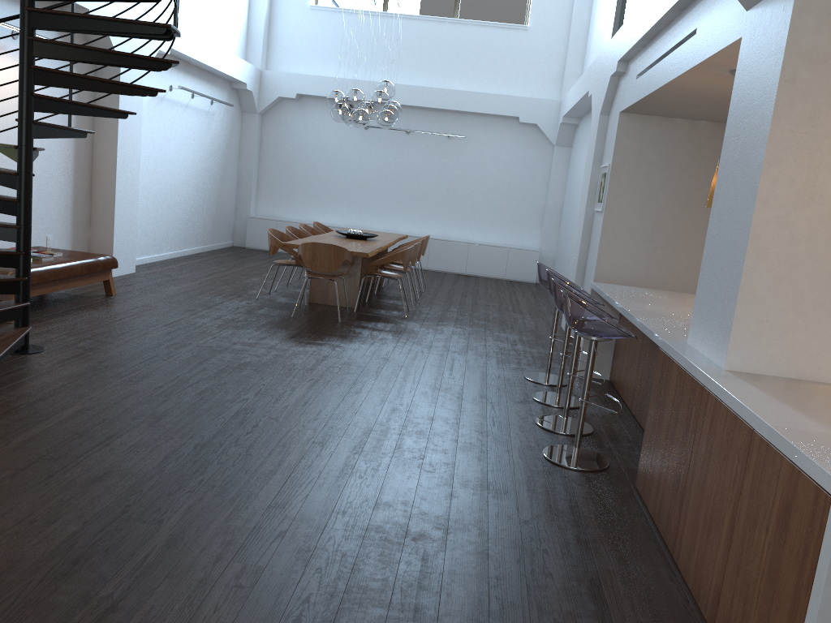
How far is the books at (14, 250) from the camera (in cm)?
712.1
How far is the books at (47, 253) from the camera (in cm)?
707.4
